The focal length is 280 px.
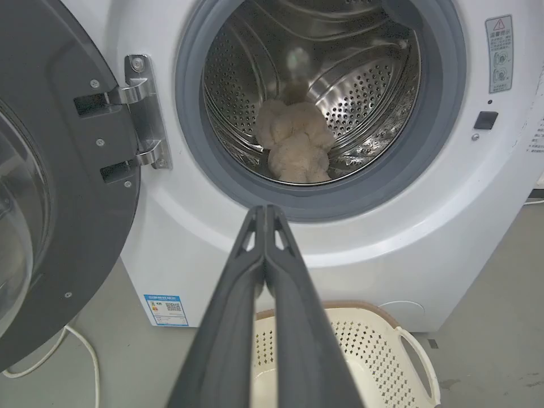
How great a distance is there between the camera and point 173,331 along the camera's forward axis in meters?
0.610

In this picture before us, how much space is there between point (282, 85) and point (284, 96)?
0.026m

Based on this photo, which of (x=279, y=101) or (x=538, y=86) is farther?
(x=279, y=101)

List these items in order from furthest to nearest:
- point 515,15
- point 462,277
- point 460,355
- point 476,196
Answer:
1. point 460,355
2. point 462,277
3. point 476,196
4. point 515,15

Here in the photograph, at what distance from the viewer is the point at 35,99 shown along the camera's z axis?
0.746 ft

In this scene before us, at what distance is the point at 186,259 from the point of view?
46.0cm

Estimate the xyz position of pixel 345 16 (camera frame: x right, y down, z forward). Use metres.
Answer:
(0.157, -0.406, 0.577)

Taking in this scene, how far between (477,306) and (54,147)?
0.869 meters

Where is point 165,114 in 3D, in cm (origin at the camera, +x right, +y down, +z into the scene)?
(-13.3, -11.0, 33.7)

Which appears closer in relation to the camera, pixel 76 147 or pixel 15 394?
pixel 76 147

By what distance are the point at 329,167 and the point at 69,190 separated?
50.9 centimetres

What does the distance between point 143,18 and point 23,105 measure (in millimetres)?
143

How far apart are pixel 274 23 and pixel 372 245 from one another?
0.505 metres

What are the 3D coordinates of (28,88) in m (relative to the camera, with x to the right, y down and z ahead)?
(-0.204, -0.097, 0.221)

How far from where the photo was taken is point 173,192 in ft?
1.326

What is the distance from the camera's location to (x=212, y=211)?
0.424 m

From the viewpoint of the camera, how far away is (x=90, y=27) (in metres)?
0.262

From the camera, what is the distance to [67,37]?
0.223 meters

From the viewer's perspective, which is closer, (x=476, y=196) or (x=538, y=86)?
(x=538, y=86)

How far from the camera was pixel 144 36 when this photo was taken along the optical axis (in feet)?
0.939

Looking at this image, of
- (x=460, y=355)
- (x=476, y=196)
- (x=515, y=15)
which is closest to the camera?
(x=515, y=15)

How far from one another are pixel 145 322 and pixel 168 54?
1.872 feet

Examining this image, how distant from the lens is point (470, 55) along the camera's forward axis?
0.287 metres
